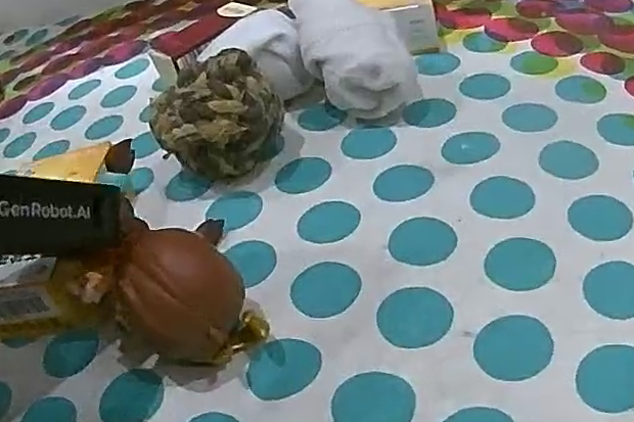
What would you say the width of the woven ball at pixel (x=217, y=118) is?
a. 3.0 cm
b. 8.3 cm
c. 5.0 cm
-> c
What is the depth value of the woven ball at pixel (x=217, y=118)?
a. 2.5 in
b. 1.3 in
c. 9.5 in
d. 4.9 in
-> c
